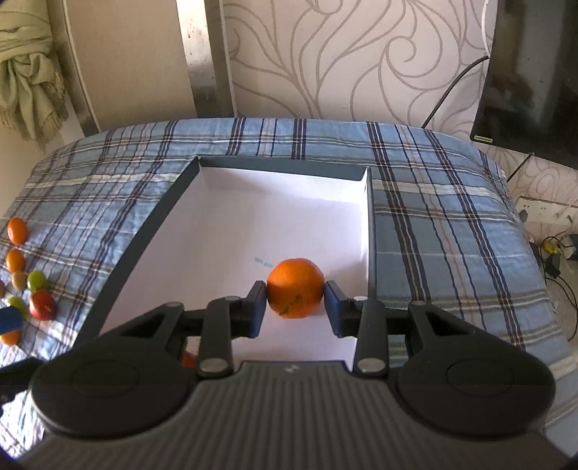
lens-to-surface at (193, 119) distance:
35.8cm
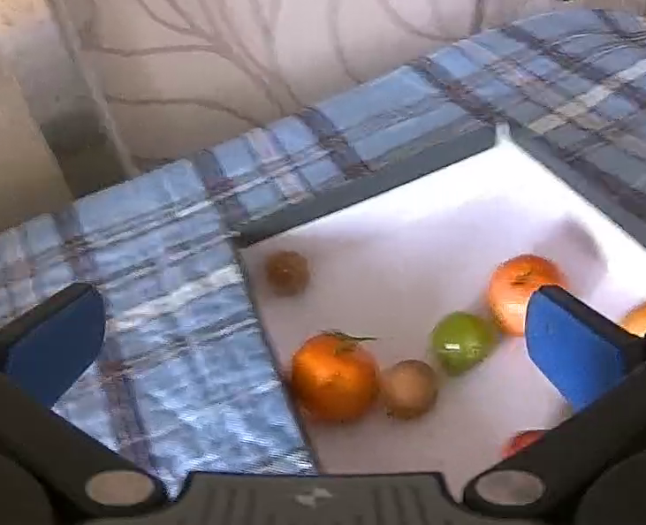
lens-to-surface at (396, 346) distance:
31.4cm
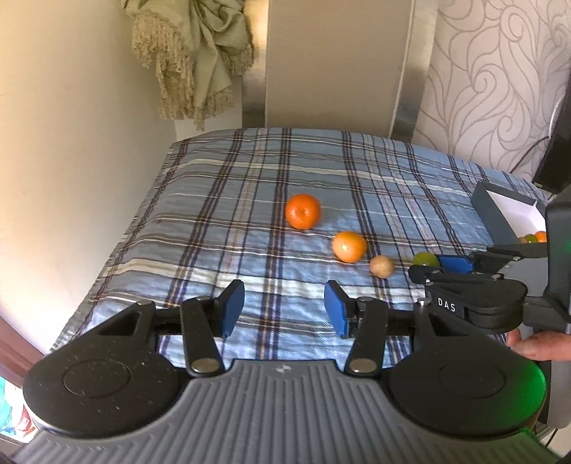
lens-to-surface at (298, 311) distance:
22.0cm
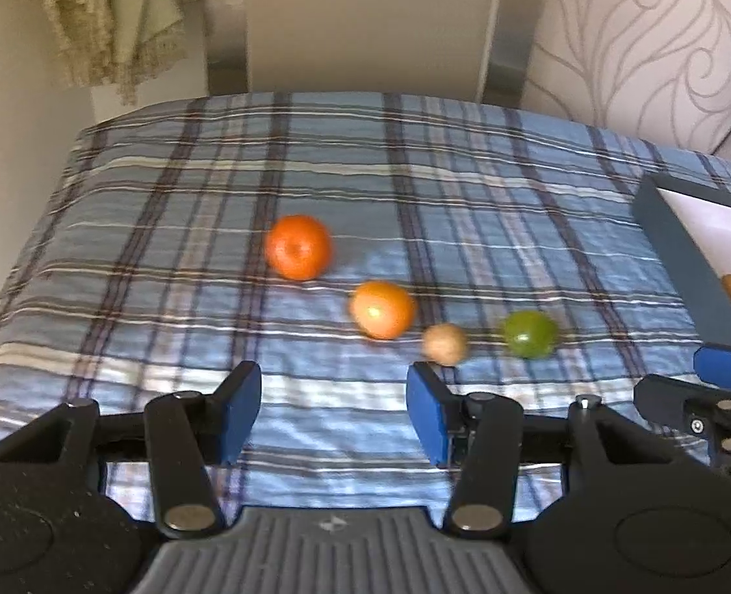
lens-to-surface at (517, 573) distance:
5.3cm
